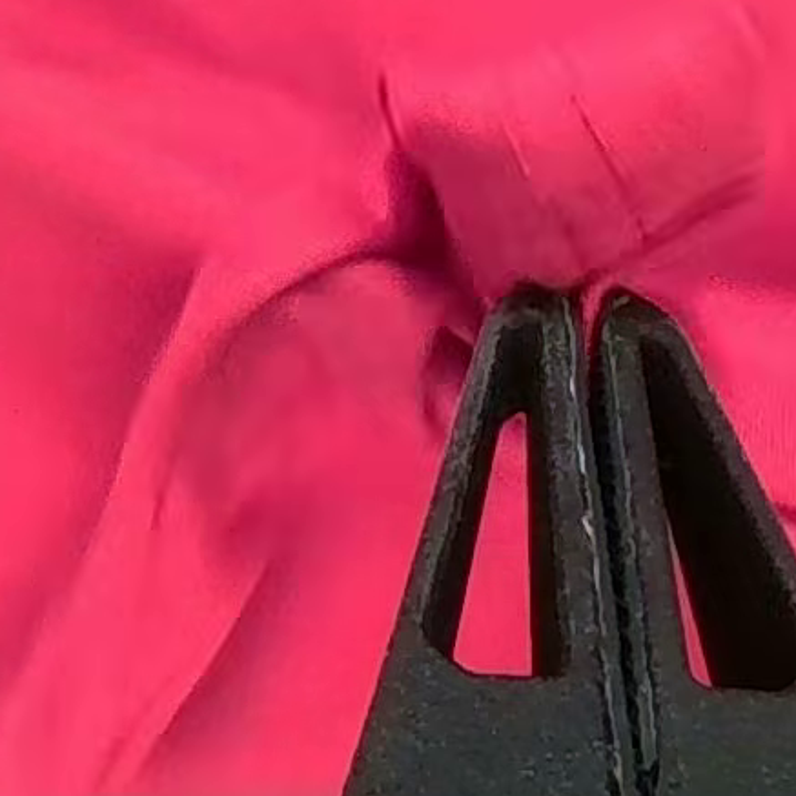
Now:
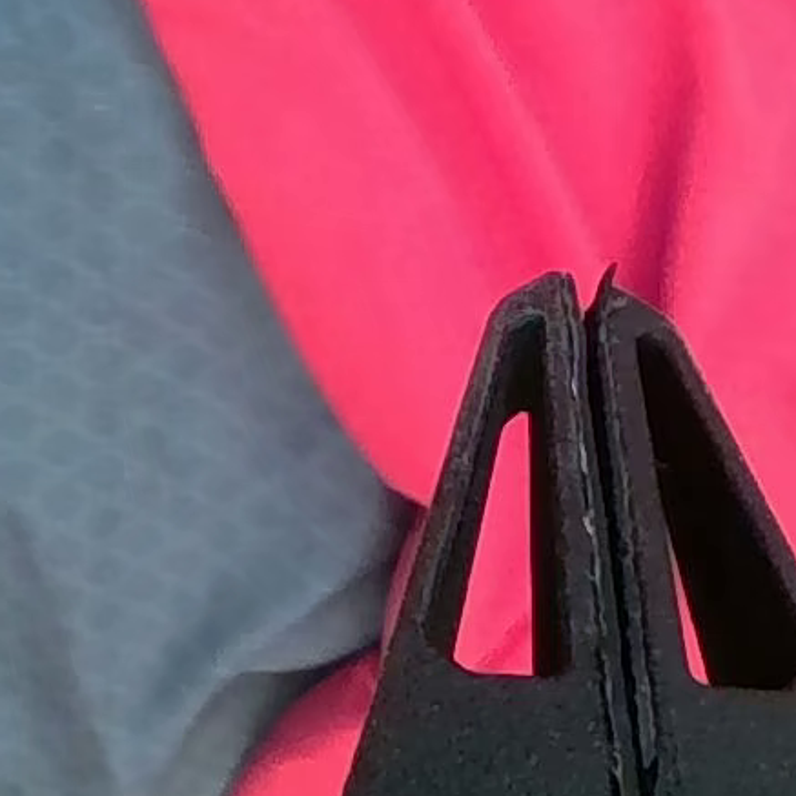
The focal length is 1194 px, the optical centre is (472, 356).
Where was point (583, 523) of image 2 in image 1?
on the gripper
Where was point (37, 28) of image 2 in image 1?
out of view
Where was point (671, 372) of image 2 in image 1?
on the gripper
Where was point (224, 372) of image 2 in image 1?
out of view
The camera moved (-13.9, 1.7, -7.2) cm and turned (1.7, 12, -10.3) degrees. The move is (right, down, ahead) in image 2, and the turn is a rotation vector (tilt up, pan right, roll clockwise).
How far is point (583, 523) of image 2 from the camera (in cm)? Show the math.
Match in image 1: it moves with the camera, so can't triangulate
Estimated depth ≈ 9.6 cm
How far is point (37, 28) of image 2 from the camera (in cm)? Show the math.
Match in image 1: out of view, so can't triangulate
Estimated depth ≈ 18.0 cm
